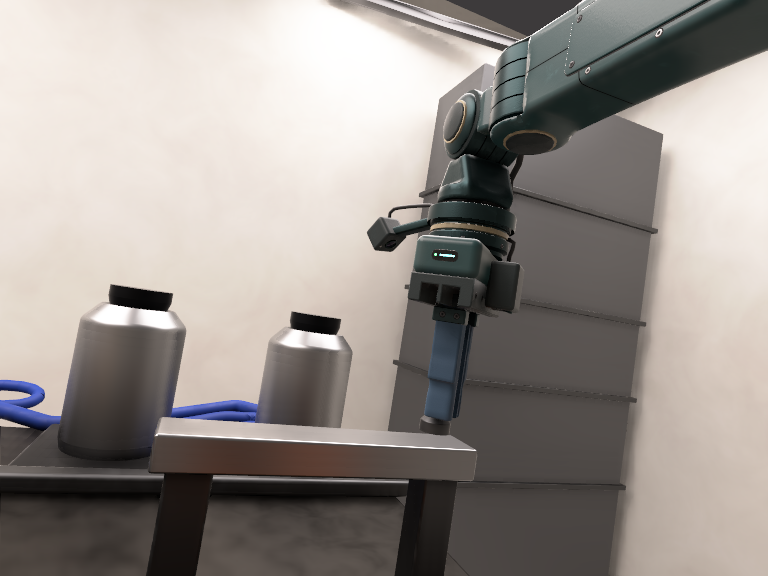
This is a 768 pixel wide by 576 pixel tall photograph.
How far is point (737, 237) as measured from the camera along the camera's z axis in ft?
7.270

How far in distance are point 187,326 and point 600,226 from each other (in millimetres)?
2069

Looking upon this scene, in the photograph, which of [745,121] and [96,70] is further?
[745,121]

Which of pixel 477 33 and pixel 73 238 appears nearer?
pixel 73 238

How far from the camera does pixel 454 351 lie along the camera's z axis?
0.354m

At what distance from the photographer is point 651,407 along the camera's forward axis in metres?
2.473

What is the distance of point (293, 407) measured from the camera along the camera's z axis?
921 mm

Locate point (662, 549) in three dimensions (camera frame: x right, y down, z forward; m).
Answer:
(1.347, 1.265, 2.295)

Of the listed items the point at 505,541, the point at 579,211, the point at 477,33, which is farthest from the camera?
the point at 477,33

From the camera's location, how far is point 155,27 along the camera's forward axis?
7.000ft

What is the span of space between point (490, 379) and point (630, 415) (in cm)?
99.1

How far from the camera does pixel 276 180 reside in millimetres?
2331

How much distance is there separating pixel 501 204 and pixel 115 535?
0.647 meters

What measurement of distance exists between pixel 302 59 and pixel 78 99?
1.021 metres

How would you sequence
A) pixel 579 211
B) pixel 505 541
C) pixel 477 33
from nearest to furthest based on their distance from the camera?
pixel 505 541, pixel 579 211, pixel 477 33

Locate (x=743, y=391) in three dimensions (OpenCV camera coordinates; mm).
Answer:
(1578, 454, 2082)

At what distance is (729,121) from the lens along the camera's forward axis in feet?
7.692

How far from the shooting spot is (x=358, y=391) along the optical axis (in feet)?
8.163

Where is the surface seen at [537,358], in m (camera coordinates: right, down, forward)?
(0.730, 0.335, 2.257)

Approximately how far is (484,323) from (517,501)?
33.71 inches

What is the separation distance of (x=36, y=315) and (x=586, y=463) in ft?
8.536

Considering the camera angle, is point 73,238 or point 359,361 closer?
point 73,238

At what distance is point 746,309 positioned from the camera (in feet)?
6.979
